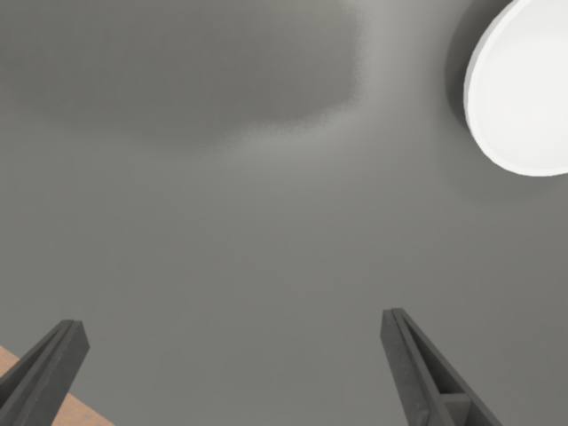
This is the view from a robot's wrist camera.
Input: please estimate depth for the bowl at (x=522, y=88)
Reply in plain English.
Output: I'd estimate 0.202 m.
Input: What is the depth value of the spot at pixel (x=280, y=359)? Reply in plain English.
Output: Around 0.293 m.
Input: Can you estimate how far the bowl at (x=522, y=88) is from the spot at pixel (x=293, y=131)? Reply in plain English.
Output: Straight line: 0.112 m.
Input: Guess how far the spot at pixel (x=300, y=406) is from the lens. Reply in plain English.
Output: 0.318 m.
